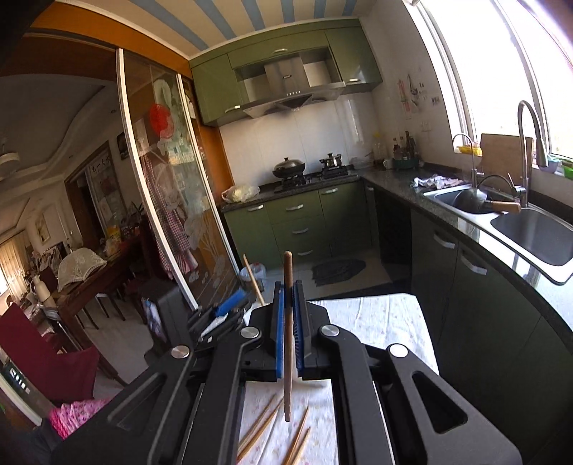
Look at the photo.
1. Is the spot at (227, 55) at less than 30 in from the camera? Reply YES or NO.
NO.
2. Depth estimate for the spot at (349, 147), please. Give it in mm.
2183 mm.
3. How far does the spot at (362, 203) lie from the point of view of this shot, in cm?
184.8 cm.
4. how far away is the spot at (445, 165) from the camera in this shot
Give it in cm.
122.6 cm.
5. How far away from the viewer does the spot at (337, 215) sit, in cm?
191.0 cm.
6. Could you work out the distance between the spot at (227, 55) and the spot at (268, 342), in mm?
2375 mm.
